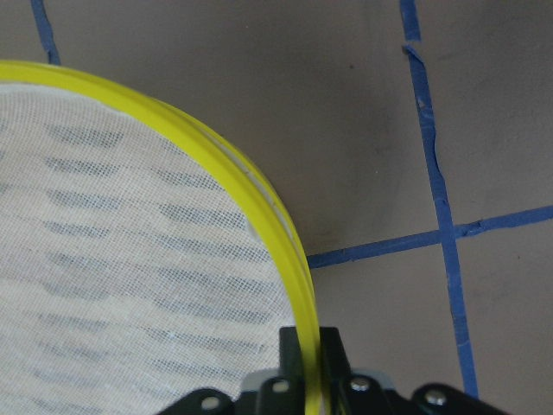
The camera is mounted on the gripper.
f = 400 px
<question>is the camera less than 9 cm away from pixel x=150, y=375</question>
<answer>no</answer>
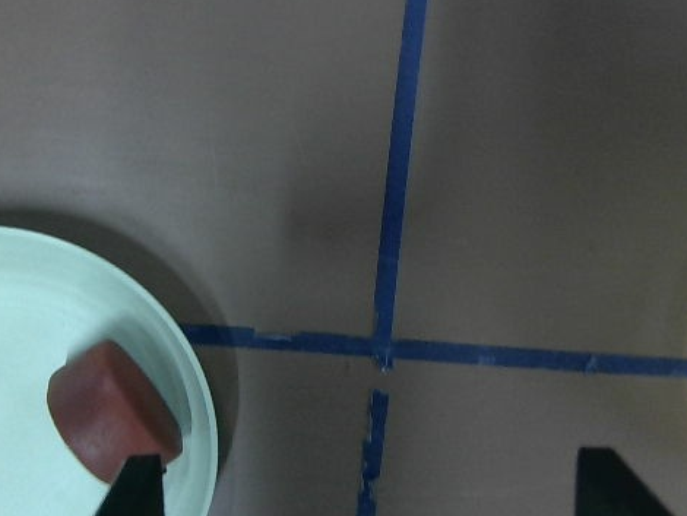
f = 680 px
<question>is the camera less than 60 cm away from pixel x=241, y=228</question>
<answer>yes</answer>
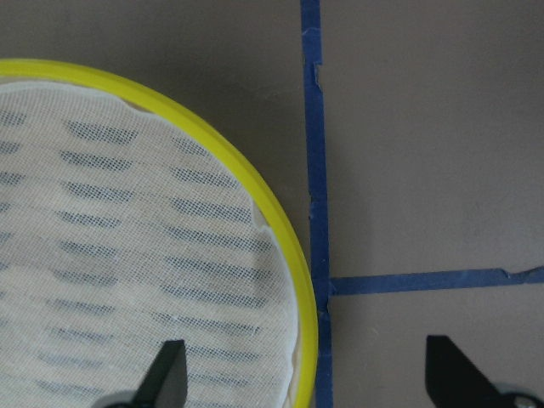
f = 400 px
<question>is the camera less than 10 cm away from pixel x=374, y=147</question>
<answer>no</answer>
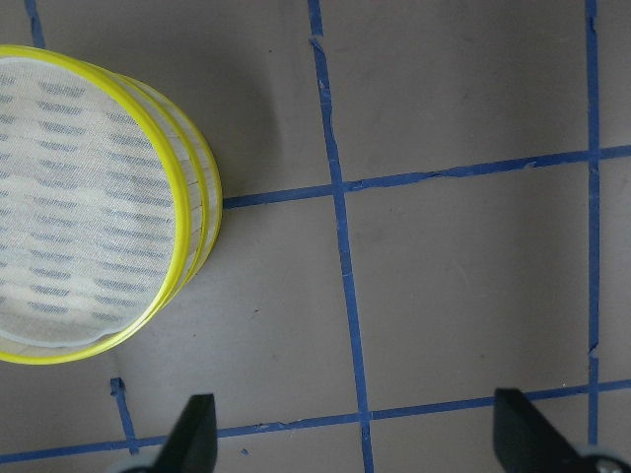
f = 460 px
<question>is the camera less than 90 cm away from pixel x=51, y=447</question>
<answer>yes</answer>
